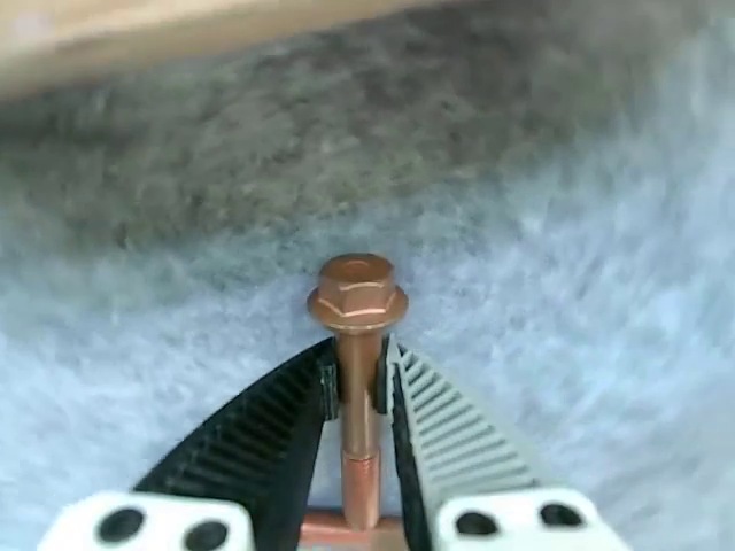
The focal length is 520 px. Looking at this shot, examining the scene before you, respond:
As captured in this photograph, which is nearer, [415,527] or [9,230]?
[415,527]

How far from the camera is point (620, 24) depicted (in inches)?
3.57

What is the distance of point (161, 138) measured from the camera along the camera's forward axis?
0.10 metres

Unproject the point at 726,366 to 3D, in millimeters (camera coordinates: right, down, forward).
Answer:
(82, 21, 118)

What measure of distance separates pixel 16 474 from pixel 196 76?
0.382ft

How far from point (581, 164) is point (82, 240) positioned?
0.336 ft

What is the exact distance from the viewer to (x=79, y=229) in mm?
108

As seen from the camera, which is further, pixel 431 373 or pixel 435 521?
pixel 431 373

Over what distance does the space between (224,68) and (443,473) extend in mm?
80

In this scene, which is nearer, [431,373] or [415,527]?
[415,527]

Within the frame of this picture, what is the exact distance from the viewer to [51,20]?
0.09 m

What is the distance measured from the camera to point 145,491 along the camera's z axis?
0.08m

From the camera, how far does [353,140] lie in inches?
3.92

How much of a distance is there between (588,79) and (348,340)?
0.220 feet

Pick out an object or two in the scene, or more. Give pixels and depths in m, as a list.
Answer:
- copper bolt (357, 301): 0.100 m

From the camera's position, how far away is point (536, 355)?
0.388ft

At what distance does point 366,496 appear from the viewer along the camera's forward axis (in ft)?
0.41

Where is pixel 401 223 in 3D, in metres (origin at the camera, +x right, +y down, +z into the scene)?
(0.007, -0.011, 0.106)
